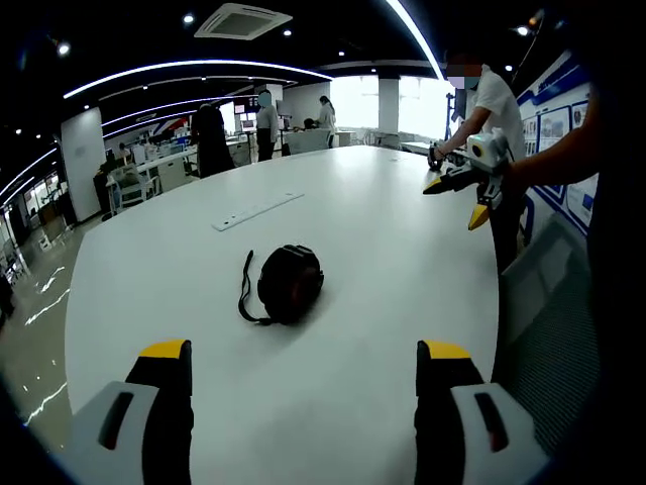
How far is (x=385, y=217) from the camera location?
516 millimetres

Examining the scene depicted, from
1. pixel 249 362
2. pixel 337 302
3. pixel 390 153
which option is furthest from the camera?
pixel 390 153

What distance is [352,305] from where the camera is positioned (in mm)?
282

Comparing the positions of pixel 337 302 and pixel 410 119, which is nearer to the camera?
pixel 337 302

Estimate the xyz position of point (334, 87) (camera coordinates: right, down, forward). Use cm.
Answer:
(65.8, -505.5, 541.1)

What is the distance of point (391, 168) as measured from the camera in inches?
41.58

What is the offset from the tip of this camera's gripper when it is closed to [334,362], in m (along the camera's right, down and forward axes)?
(0.019, 0.070, 0.096)

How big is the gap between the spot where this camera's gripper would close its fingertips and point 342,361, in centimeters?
12.2

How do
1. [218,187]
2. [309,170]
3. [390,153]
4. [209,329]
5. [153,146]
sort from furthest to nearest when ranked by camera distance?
[153,146] > [390,153] > [309,170] > [218,187] > [209,329]

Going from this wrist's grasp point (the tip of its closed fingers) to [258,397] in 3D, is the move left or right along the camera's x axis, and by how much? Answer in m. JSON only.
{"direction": "left", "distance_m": 0.060}

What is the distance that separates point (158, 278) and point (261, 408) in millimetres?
304

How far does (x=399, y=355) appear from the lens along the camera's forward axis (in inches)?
8.34

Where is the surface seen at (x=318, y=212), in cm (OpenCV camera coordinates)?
(1.1, -8.6, 54.2)

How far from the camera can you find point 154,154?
3.890 m

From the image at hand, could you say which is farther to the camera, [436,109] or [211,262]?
[436,109]

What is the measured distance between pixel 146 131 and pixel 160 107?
2.746 ft

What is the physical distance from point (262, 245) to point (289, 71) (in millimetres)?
7024

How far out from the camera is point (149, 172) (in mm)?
2252

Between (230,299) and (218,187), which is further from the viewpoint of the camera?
(218,187)

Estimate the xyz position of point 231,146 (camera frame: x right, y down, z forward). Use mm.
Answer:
(-1359, -1652, 3065)

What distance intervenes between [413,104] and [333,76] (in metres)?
2.706

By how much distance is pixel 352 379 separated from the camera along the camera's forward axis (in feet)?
0.631

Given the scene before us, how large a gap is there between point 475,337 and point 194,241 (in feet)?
1.826

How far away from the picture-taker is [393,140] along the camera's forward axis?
4910mm

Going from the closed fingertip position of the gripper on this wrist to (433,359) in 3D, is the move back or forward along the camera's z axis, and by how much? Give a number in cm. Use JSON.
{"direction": "back", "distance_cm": 3.6}

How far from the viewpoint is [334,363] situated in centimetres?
21.1

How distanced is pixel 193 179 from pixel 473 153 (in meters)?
3.481
